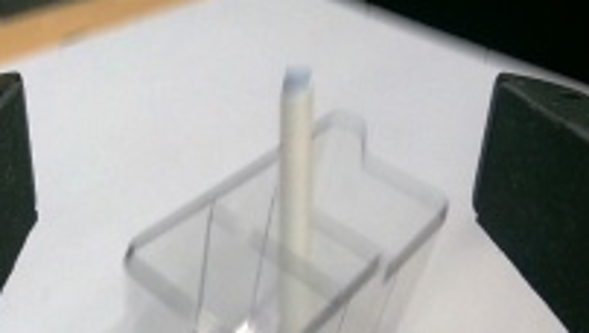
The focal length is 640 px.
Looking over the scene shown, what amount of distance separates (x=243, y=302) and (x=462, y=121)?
293mm

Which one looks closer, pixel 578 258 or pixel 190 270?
pixel 578 258

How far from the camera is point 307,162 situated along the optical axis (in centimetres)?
26.9

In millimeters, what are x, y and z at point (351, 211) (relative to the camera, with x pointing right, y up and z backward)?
(25, -20, -296)

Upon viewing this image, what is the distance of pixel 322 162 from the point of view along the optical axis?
0.29 m

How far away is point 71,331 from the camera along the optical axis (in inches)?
11.60

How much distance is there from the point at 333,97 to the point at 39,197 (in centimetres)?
24.6

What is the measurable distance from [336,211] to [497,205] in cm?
18.5

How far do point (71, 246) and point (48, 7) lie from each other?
1.89m

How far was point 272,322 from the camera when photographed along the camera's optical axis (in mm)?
292

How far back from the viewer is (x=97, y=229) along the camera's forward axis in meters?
0.35

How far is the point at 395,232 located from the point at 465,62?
35.2 centimetres

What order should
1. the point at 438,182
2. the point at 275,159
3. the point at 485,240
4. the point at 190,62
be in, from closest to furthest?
1. the point at 275,159
2. the point at 485,240
3. the point at 438,182
4. the point at 190,62

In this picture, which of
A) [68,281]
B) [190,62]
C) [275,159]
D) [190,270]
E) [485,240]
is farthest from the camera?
[190,62]

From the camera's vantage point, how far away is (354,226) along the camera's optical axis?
29.8 cm

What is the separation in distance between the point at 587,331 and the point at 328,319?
0.355 feet

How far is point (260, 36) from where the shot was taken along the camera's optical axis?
22.75 inches

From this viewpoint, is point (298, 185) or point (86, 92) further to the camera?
point (86, 92)

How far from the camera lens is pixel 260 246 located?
0.875 ft

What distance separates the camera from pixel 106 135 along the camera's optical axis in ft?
1.38

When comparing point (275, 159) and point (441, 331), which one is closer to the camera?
point (275, 159)

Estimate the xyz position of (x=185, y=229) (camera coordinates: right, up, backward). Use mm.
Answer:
(-39, -22, -220)

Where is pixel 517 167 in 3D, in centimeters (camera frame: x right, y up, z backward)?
(3.6, 0.0, -10.9)
